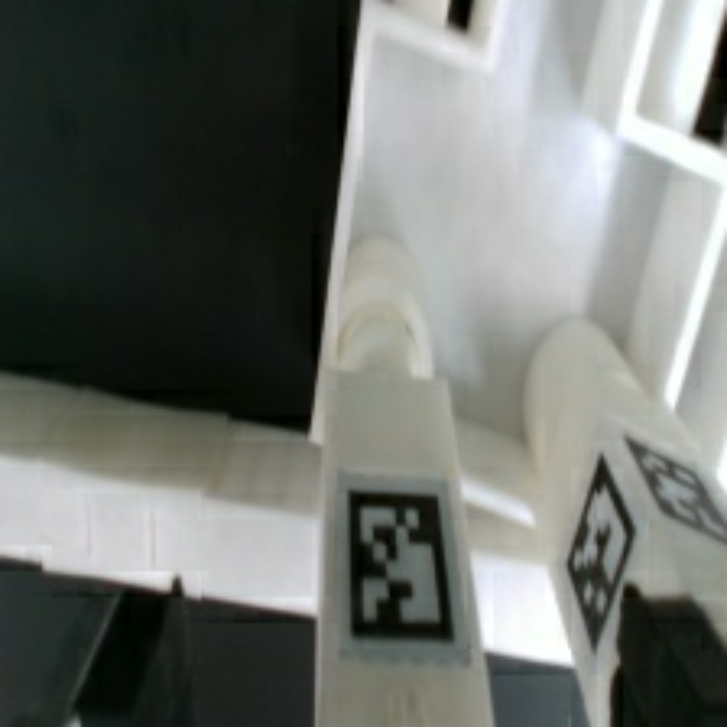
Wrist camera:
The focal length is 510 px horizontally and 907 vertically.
How far away from the viewer does the surface at (x=147, y=196) sit? Answer: approx. 16.5 cm
whether the surface at (x=348, y=634) is farther from the viewer than the surface at (x=296, y=634)
Write 1 for yes and 0 for no. Answer: 0
depth from camera for the surface at (x=589, y=365) Answer: approx. 15.0 cm
